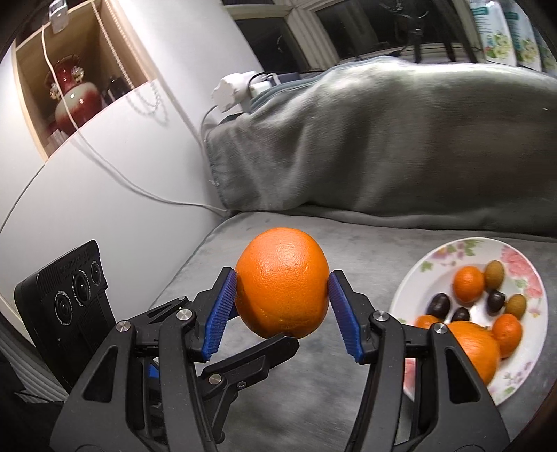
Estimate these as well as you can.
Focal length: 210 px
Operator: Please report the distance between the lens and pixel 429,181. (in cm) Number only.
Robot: 19.9
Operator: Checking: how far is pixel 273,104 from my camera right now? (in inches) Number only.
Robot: 10.3
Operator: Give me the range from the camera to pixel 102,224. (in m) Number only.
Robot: 0.313
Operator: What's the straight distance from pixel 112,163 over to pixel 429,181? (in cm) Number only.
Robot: 51.9
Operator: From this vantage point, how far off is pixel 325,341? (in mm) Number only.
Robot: 200
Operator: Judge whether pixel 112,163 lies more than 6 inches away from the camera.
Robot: Yes.
